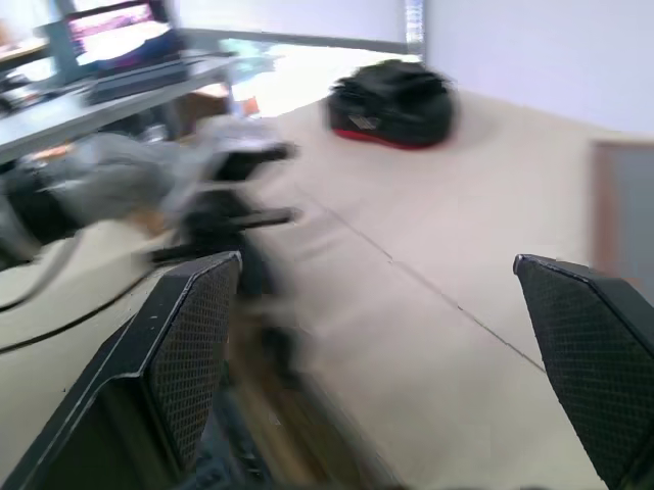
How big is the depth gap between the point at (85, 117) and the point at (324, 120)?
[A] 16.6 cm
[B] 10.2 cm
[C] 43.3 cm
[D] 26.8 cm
[D] 26.8 cm
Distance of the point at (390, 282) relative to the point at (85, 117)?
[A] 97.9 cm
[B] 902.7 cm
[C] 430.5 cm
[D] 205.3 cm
[A] 97.9 cm
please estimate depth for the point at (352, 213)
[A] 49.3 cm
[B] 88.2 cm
[A] 49.3 cm
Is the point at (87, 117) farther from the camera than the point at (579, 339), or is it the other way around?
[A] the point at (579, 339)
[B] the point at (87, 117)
[B] the point at (87, 117)
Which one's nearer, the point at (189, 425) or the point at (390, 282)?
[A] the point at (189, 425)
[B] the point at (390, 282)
[A] the point at (189, 425)
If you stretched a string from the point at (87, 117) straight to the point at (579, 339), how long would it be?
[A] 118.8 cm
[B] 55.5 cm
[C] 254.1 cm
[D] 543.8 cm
[A] 118.8 cm
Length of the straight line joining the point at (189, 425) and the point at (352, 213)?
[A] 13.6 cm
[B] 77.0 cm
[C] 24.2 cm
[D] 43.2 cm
[D] 43.2 cm
